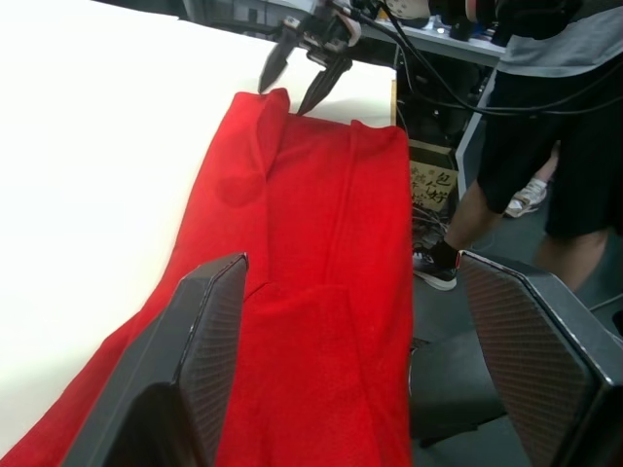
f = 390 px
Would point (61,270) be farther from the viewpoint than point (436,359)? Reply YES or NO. NO.
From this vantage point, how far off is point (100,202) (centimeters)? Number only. 28.2
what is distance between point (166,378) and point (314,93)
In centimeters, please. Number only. 41.8
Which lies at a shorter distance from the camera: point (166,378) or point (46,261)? point (166,378)
